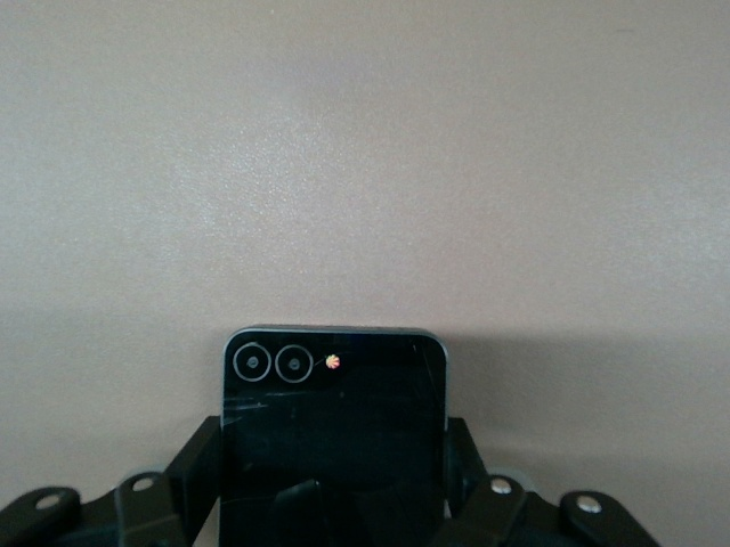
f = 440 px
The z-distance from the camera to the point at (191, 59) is 6.3 inches.
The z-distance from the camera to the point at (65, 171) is 6.3 inches.
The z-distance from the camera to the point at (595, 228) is 6.1 inches.
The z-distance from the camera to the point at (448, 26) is 6.2 inches.
